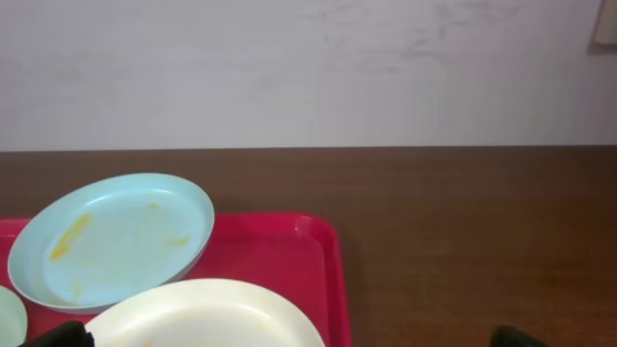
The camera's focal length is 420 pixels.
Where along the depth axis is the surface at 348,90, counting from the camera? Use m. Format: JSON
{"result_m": 0.588}
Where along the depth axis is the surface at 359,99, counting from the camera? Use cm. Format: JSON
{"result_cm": 59.3}
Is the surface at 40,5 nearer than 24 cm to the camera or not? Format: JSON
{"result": false}
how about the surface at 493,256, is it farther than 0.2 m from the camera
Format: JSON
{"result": true}
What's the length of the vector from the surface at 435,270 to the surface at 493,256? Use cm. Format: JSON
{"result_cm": 6.1}
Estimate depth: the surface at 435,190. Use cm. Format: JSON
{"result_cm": 50.4}
